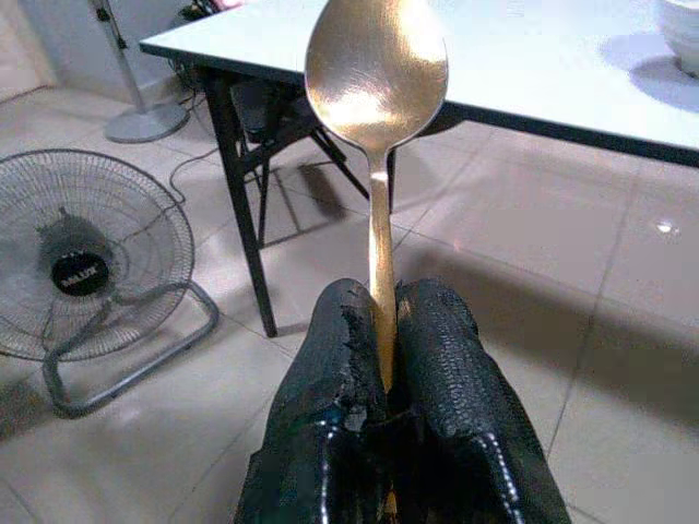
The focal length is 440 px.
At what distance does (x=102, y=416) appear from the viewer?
93.1cm

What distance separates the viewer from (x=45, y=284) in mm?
831

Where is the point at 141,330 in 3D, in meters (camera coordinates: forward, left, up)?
(1.013, 0.477, -0.169)

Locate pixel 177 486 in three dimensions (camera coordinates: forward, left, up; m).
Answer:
(0.832, 0.325, -0.433)

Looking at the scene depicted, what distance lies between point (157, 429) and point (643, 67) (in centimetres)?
98.5

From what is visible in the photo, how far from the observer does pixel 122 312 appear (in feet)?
3.161

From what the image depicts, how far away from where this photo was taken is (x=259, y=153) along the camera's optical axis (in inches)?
31.83

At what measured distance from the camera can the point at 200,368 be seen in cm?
99.8

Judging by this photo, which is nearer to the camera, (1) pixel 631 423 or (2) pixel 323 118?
(2) pixel 323 118

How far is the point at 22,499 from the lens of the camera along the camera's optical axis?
0.842 meters

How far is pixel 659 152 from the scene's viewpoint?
0.324 m

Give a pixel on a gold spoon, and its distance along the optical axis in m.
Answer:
(375,75), 0.124 m

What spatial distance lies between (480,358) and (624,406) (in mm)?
998

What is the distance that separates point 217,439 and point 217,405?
0.072 meters

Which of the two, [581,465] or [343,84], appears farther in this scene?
[581,465]

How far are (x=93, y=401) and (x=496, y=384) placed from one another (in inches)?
42.39

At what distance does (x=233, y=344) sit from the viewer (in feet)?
3.400
